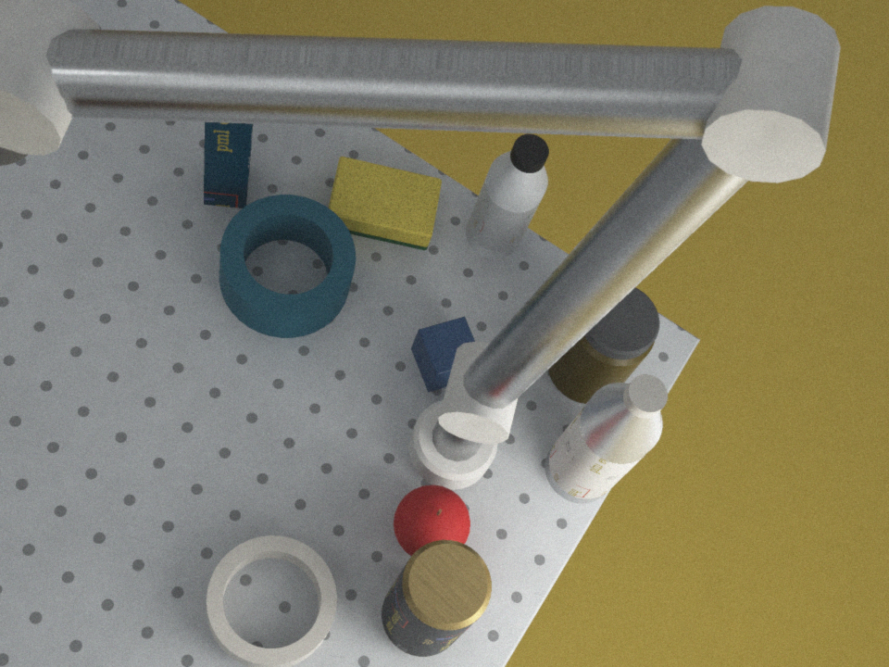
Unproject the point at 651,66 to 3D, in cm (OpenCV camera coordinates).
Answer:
(9.3, -12.0, 57.5)

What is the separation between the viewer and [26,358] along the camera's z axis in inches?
41.90

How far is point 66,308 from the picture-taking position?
3.568ft

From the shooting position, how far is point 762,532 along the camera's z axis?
183.9 centimetres

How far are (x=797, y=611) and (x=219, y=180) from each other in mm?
1108

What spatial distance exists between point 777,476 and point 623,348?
3.055ft

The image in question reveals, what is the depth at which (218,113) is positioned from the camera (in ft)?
1.96

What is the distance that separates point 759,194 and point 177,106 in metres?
1.61

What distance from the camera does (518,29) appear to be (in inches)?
83.37

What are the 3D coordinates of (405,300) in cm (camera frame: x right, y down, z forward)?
(-3.5, -2.9, 114.7)

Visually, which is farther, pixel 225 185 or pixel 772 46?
pixel 225 185

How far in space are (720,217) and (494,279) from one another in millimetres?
964

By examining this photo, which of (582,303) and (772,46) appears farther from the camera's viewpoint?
(582,303)

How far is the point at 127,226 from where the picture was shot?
112.8 cm

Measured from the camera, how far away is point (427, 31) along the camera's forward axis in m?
2.08

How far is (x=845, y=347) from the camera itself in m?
1.99

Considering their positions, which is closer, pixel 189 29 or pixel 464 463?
pixel 464 463
